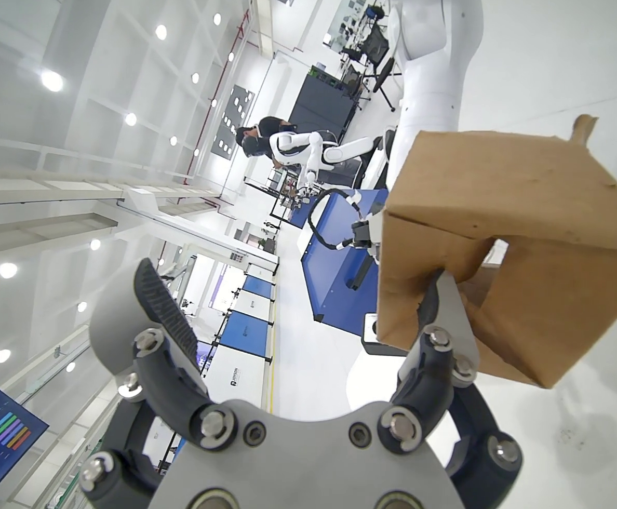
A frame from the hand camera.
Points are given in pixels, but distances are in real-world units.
measured distance pixel (84,36) to pixel (134,114):
2.2 m
camera range to pixel (41,278):
4.9 m
pixel (329,352) distance to camera:
2.6 m
depth to pixel (72,343):
4.1 m
closer: pixel (84,36) or pixel (134,114):
pixel (84,36)
pixel (103,110) depth:
5.8 m
